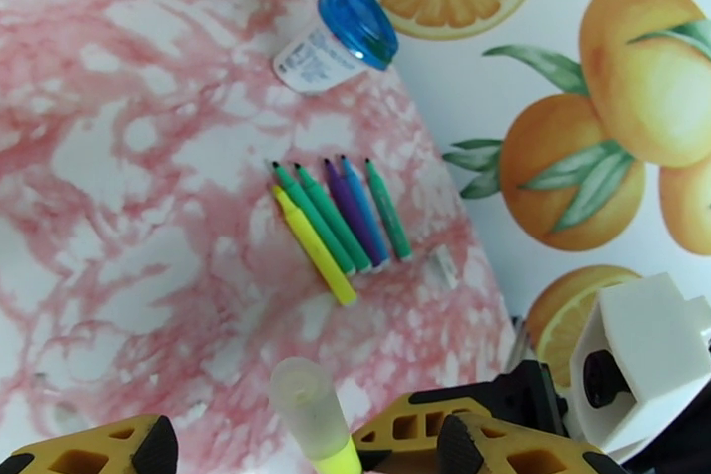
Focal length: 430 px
Input: If the robot must leave behind whichever item appears nearer the bottom of the photo, which of the blue lid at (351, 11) or the blue pen at (351, 178) does it take? Return JSON.
Output: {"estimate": "the blue lid"}
Input: To separate the blue pen at (351, 178) from the gripper, is it good advice to move the blue pen at (351, 178) toward the camera image's left? Return JSON.
Output: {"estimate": "no"}
